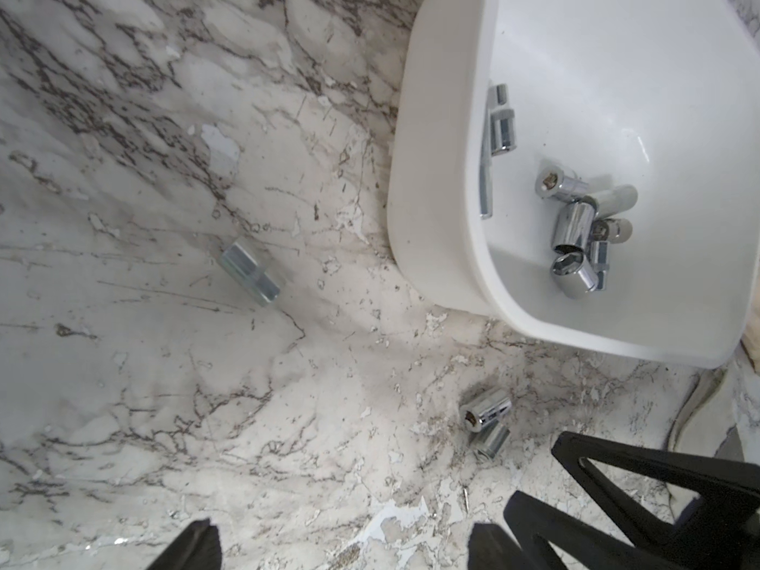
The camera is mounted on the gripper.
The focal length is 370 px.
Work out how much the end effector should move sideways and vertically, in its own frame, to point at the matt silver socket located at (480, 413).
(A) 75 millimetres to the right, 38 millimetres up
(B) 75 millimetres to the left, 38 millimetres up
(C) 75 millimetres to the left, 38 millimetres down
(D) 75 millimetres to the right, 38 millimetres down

(D) 75 millimetres to the right, 38 millimetres down

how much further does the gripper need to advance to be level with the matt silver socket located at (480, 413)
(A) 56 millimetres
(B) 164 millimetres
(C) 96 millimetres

(C) 96 millimetres

